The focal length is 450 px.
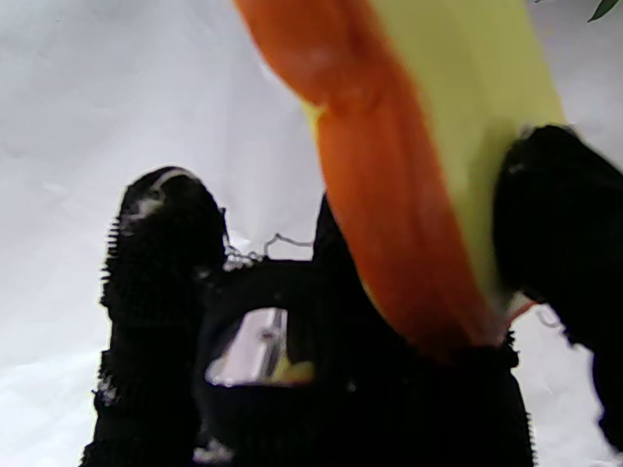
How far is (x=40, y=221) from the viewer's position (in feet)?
1.935

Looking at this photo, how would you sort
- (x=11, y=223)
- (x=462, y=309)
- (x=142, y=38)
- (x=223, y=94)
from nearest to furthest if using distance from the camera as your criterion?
(x=462, y=309)
(x=11, y=223)
(x=142, y=38)
(x=223, y=94)

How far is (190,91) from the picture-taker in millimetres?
660

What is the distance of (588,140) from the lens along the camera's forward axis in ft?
2.201

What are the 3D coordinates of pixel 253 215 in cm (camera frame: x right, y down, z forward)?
(-8.8, -2.8, 71.5)

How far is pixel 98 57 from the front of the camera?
602 millimetres

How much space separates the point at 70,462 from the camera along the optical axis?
634 mm

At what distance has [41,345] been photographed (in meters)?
0.602

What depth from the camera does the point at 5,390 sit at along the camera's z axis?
589 mm

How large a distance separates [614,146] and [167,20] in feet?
2.299

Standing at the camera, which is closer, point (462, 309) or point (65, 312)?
point (462, 309)

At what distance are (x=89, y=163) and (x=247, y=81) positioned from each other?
0.257 meters

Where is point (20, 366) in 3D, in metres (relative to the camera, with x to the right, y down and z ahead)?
(-0.359, 0.165, 0.594)

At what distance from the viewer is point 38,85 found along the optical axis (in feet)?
1.908

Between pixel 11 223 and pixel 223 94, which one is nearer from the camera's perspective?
pixel 11 223

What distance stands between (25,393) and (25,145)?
0.309m

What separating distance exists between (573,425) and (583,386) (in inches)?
2.43

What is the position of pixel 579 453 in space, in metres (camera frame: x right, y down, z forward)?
(0.420, 0.344, 0.661)

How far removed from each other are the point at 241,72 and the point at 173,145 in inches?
6.30

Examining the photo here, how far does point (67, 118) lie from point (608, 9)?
81.8 centimetres

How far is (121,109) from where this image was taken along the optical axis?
0.616 metres

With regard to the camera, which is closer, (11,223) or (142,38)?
(11,223)

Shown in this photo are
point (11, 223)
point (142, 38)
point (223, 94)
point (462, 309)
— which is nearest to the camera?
point (462, 309)
